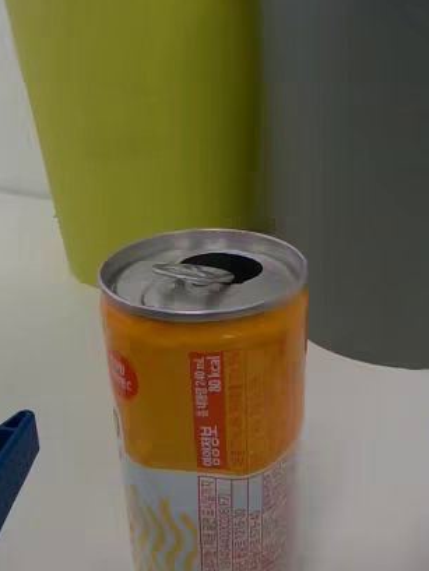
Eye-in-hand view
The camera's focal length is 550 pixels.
Query: Which is at less depth: the spot at pixel (154,535) or the spot at pixel (218,41)?
A: the spot at pixel (154,535)
B: the spot at pixel (218,41)
Result: A: the spot at pixel (154,535)
Query: Need depth of the can at (208,455) from the camera.
A: 13 centimetres
B: 23 centimetres
C: 71 centimetres
D: 40 centimetres
Result: A: 13 centimetres
Query: What's the depth of the spot at pixel (92,224) in this frame?
A: 113 centimetres
B: 186 centimetres
C: 68 centimetres
D: 41 centimetres
Result: D: 41 centimetres
Query: How far is the can at (208,455) located from the spot at pixel (154,535)?
A: 6 centimetres
B: 3 centimetres
Result: B: 3 centimetres
Query: Is the spot at pixel (350,441) less than 10 centimetres from the camera?
A: No
B: Yes
Result: A: No
Query: Is the spot at pixel (365,485) nearer to the camera than the spot at pixel (196,433), or the other way round?
A: the spot at pixel (365,485)
B: the spot at pixel (196,433)
Result: B: the spot at pixel (196,433)
Query: Between the spot at pixel (101,224) and the spot at pixel (365,485), how far is it?
A: 18 centimetres
B: 39 centimetres
C: 26 centimetres
D: 12 centimetres
Result: C: 26 centimetres
Query: Let me know the depth of the spot at pixel (101,224).
A: 41 centimetres
B: 80 centimetres
Result: A: 41 centimetres
